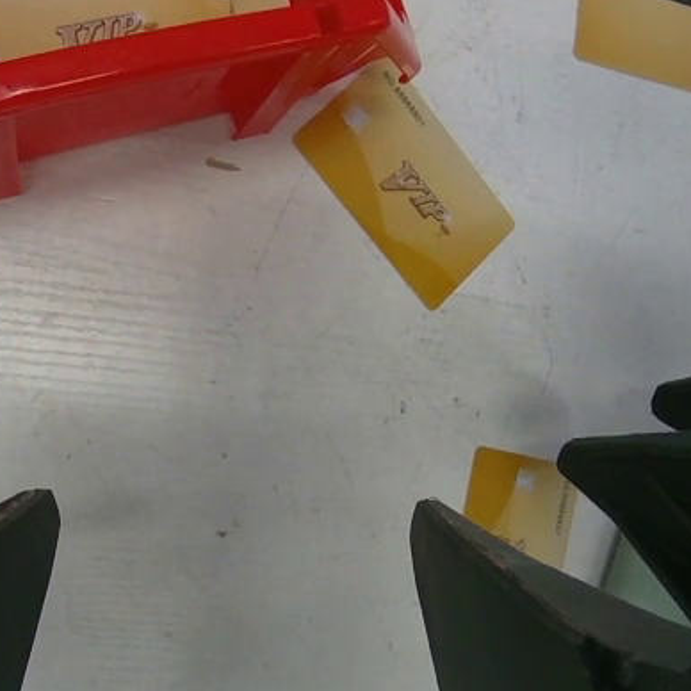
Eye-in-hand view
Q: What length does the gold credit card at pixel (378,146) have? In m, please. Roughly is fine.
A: 0.08
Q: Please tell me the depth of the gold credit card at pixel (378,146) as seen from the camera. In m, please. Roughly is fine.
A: 0.26
